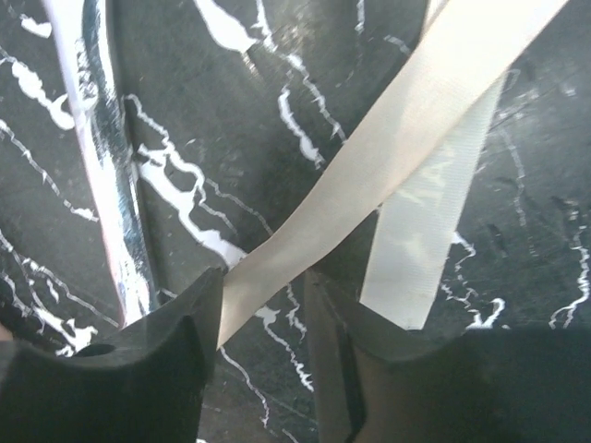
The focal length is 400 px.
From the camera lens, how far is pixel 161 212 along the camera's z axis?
0.497 ft

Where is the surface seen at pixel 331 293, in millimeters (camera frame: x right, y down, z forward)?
(10, 20, 113)

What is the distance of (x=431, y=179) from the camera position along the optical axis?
0.132m

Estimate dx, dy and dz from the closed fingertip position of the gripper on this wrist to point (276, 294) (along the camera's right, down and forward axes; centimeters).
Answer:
(0.4, 0.9, 1.2)

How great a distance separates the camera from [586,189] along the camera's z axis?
0.126 meters

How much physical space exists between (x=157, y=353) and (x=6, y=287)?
0.525ft

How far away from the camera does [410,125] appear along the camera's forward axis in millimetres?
124

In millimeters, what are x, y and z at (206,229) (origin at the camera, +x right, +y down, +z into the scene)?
(-34, 3, 152)

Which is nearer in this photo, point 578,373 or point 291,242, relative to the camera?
point 578,373

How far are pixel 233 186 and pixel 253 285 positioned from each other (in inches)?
1.61

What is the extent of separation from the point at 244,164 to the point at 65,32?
70mm

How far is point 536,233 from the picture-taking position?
134 millimetres

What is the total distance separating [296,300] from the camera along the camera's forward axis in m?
0.160

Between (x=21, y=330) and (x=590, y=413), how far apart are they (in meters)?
0.233

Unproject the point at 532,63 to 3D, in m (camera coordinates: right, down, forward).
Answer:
(0.065, -0.044, 0.114)

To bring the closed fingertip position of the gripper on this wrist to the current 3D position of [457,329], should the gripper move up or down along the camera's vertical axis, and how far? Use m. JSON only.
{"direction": "down", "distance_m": 0.020}

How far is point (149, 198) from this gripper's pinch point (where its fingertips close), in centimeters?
5.3

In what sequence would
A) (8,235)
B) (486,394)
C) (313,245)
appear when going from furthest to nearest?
(8,235) → (313,245) → (486,394)

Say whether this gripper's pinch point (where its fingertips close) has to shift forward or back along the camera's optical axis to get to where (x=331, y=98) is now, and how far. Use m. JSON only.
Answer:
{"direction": "back", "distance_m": 0.023}

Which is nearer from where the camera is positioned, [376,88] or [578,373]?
[578,373]

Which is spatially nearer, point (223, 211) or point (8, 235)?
point (223, 211)

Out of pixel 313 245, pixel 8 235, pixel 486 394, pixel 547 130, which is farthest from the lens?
pixel 8 235

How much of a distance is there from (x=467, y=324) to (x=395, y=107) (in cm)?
8.6

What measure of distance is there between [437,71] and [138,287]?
133mm

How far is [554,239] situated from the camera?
0.134m

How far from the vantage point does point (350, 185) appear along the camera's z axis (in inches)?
5.31

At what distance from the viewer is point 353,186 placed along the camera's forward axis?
135 millimetres
